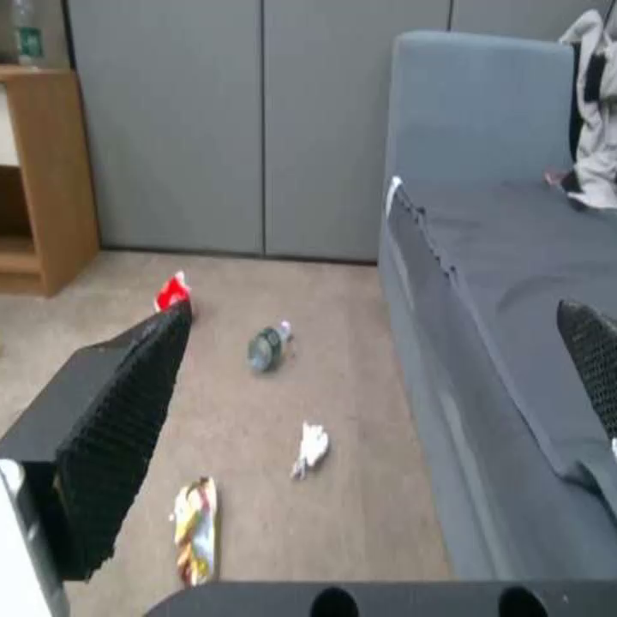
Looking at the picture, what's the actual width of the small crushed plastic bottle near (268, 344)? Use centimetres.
The small crushed plastic bottle near (268, 344): about 7.4 centimetres.

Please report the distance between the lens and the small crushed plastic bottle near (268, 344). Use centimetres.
96.0 centimetres from the camera.

